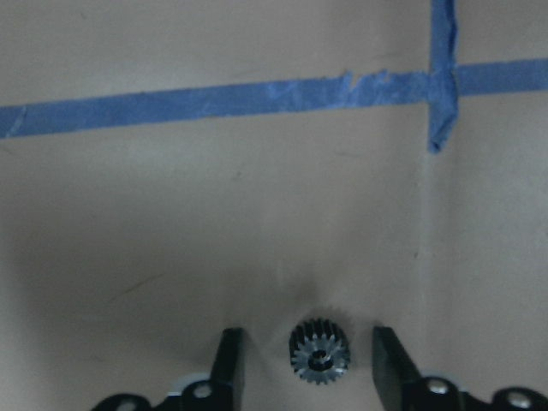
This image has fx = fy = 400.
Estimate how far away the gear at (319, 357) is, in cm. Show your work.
True size ≈ 2.3 cm
Edges: (316, 319), (322, 382)
Apparent size = √((322 − 316)² + (382 − 319)²) = 63 px
Depth = focal length × true size ÷ apparent size = 400 × 2.3 ÷ 63 = 14.6 cm
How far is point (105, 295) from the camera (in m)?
0.145
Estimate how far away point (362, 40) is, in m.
0.124
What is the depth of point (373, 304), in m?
0.148
